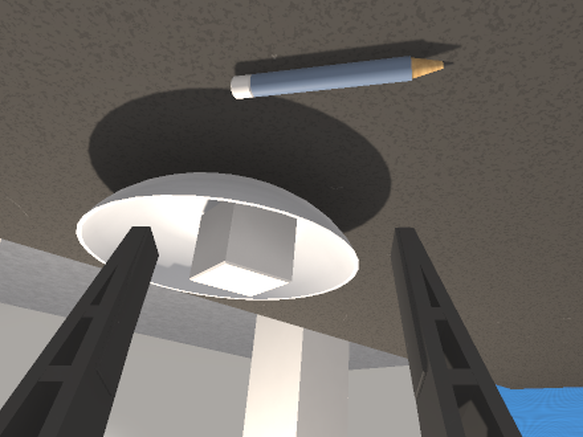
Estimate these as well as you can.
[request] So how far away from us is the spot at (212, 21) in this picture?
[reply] About 7.6 inches.
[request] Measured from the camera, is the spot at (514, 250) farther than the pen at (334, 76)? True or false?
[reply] True.
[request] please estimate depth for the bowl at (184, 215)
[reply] About 14.2 inches.
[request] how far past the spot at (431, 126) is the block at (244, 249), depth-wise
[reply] About 2.4 inches.
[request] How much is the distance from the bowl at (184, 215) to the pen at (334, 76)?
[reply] About 7.7 inches.
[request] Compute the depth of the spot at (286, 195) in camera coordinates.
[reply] About 10.8 inches.
